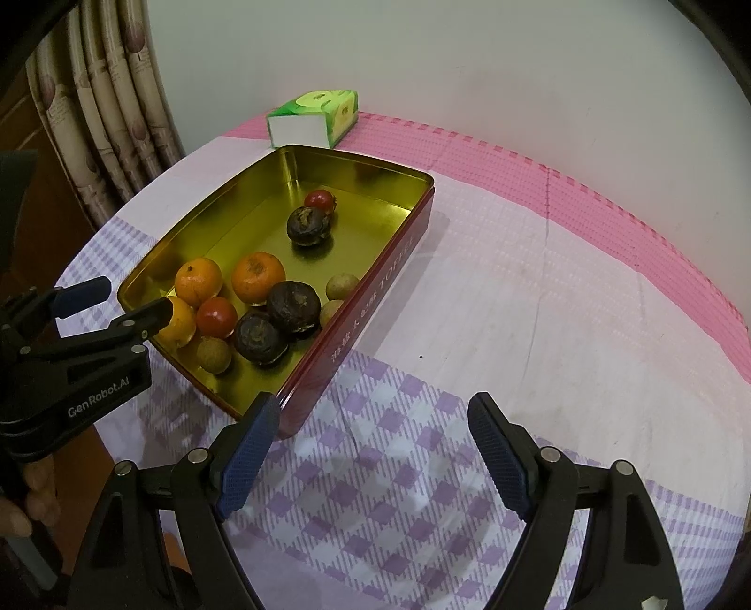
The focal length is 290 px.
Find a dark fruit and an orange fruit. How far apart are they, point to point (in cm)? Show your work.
Dark fruit: at (293, 303), depth ≈ 18.3 cm
Orange fruit: at (199, 278), depth ≈ 19.2 cm
Offset across the image ≈ 8.4 cm
Depth offset = 19.2 - 18.3 = 0.9 cm
Total distance = √(offset across the image² + depth offset²) = √(8.4² + 0.9²) = 8.4 cm
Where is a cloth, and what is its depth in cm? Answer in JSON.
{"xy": [535, 295], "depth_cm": 22.5}
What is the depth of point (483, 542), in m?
0.127
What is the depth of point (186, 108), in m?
0.583
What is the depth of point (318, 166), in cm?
27.9
